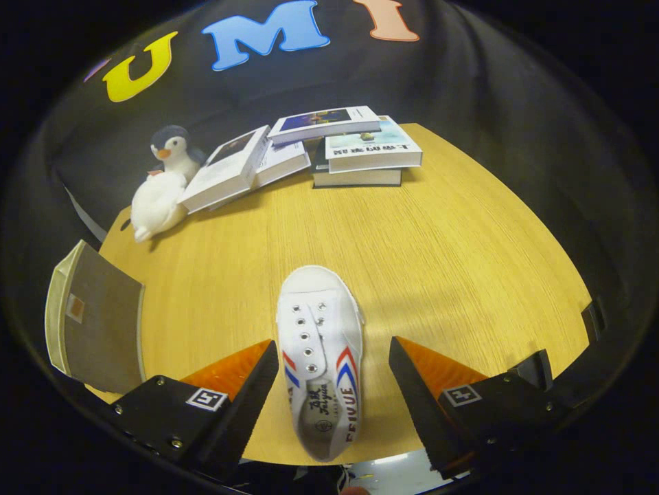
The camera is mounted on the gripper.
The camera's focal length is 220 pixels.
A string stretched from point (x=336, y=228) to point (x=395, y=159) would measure 7 inches.
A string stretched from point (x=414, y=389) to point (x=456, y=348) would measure 6 inches.
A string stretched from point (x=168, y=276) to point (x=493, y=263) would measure 21 inches.
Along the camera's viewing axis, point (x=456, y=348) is 8 inches out.
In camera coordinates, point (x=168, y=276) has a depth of 14 inches.
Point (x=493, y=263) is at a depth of 10 inches.
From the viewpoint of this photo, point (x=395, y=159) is 13 inches away.
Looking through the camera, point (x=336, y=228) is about 13 inches away.
